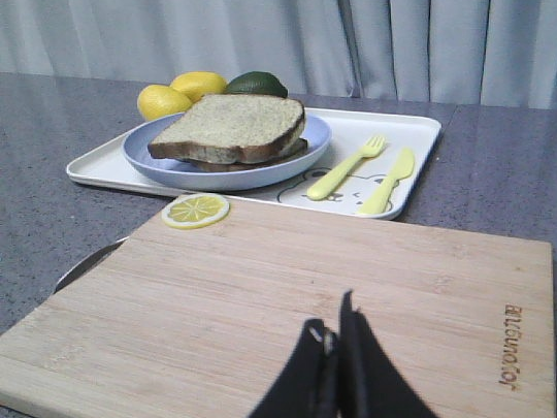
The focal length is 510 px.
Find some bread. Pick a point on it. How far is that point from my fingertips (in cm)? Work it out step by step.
Where the fingertips would meet: at (339, 355), depth ≈ 11.7 cm
Bread: at (228, 129), depth ≈ 50.2 cm
Ahead = object depth - fingertip depth = 50.2 - 11.7 = 38.5 cm
Right of the fingertips ≈ -10.0 cm
Down from the fingertips ≈ -11.7 cm
Straight-line distance = √(ahead² + right² + down²) = √(38.5² + (-10.0)² + (-11.7)²) = 41.5 cm
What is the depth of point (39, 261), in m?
0.423
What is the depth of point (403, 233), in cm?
40.5
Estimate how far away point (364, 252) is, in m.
0.386
